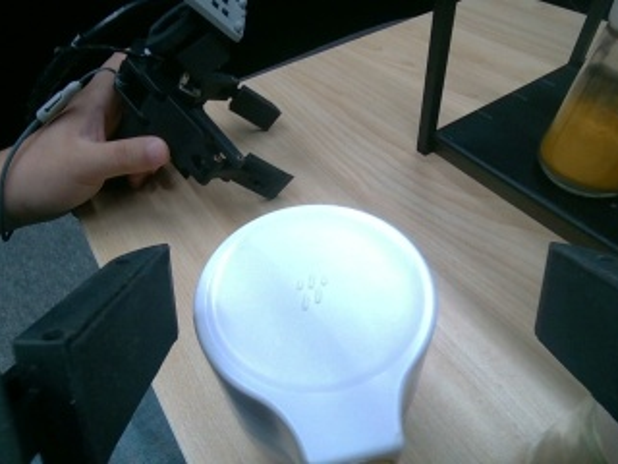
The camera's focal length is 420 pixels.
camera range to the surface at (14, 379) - 57 millimeters.
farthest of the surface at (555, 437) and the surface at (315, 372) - The surface at (555, 437).
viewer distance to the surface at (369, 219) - 117 millimeters.
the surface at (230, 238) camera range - 114 millimeters.
